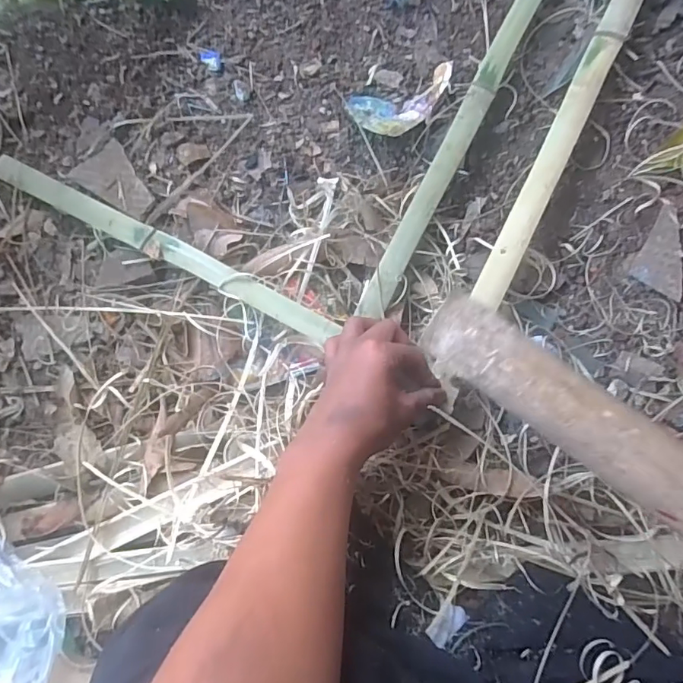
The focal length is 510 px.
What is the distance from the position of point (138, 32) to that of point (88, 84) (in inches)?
3.20

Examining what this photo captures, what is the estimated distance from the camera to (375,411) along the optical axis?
354 mm

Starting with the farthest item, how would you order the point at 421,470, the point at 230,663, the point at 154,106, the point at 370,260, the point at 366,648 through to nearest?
the point at 154,106 → the point at 370,260 → the point at 421,470 → the point at 366,648 → the point at 230,663

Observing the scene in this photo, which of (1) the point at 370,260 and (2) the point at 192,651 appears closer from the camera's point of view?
(2) the point at 192,651

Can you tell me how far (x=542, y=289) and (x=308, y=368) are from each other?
0.23m

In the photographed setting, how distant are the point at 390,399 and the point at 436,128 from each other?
307 mm

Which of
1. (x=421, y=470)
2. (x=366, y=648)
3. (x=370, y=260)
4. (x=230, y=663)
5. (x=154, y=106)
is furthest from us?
(x=154, y=106)

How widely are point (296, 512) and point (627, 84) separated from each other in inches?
20.56

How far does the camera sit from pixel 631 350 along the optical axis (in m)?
0.47

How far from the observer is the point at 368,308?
1.545ft

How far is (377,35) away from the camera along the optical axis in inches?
21.38

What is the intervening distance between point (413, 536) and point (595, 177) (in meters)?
0.38

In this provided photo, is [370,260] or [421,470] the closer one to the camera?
[421,470]

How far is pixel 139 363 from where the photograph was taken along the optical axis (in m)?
0.47

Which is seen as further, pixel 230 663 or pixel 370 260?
pixel 370 260

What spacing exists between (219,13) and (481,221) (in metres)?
0.38

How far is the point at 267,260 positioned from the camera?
1.578 feet

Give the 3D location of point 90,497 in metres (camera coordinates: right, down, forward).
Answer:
(-0.222, 0.138, 0.447)

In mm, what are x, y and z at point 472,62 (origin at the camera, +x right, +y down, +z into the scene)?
(137, -290, 527)

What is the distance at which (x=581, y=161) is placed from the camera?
497mm

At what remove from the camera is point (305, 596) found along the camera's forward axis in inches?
9.63

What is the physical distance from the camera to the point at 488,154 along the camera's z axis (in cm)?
51.3

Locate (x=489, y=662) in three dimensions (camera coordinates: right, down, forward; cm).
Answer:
(10.7, 23.2, 36.6)
